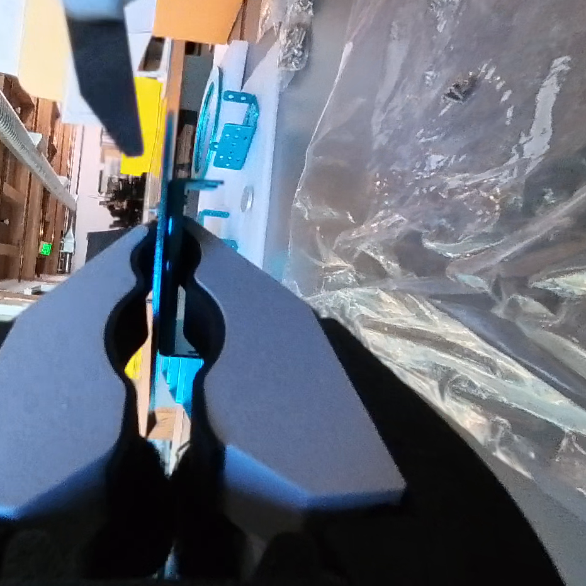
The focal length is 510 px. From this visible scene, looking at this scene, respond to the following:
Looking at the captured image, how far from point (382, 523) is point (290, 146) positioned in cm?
28.1

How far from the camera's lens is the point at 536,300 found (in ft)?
0.460

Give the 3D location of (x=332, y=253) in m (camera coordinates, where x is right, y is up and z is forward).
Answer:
(0.013, 0.018, 0.226)

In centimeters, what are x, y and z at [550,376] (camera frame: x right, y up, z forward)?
(5.6, -1.8, 13.5)

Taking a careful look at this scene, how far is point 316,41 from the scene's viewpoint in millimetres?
296

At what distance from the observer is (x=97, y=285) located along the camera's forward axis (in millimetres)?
97

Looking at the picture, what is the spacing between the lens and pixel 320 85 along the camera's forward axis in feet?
0.929

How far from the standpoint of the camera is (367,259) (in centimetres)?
20.7

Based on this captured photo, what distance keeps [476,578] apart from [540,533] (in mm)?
80

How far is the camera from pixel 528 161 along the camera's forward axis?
0.479 feet

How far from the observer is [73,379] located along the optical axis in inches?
3.02

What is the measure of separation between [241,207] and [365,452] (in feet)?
1.074

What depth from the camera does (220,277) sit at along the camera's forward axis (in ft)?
0.349

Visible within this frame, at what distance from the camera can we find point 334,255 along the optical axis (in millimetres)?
224

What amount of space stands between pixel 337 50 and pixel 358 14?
0.041m

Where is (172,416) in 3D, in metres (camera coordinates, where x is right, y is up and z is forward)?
(-0.461, -0.448, 1.841)
